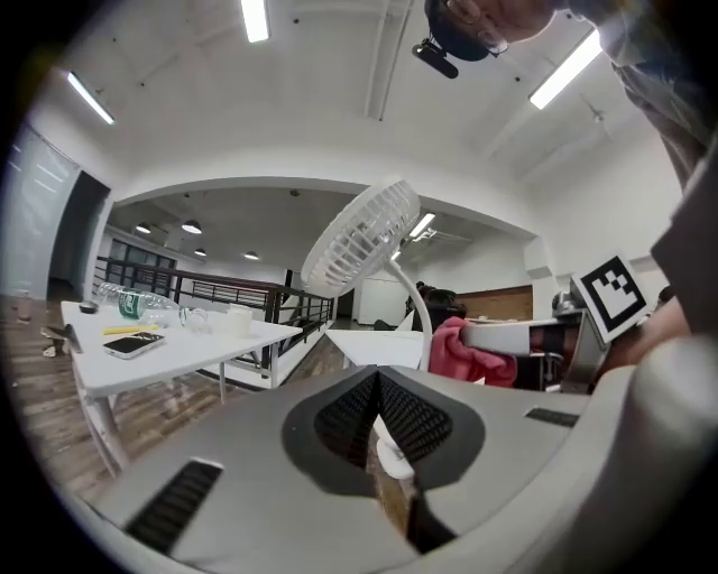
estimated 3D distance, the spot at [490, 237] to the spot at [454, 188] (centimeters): 223
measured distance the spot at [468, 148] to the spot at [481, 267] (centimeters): 256
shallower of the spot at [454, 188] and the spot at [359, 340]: spot at [359, 340]
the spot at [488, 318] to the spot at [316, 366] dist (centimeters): 348
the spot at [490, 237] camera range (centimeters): 326
